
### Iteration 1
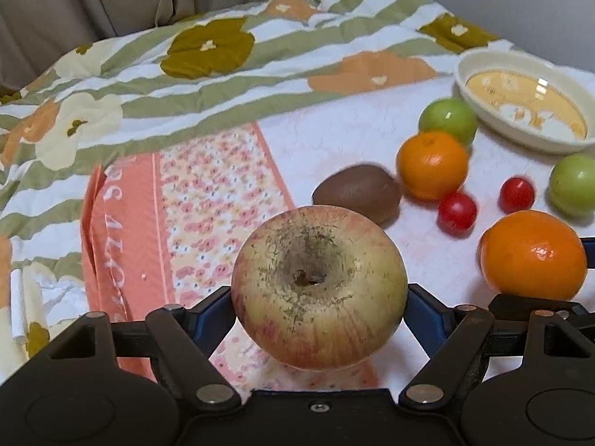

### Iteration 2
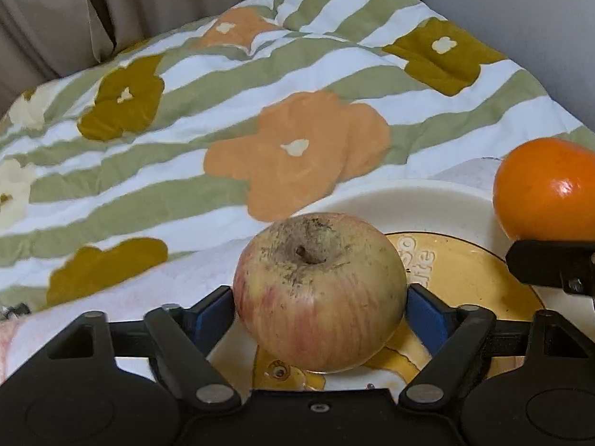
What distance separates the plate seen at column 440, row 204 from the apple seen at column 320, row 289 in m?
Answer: 0.105
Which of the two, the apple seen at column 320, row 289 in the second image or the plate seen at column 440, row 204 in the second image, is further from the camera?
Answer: plate
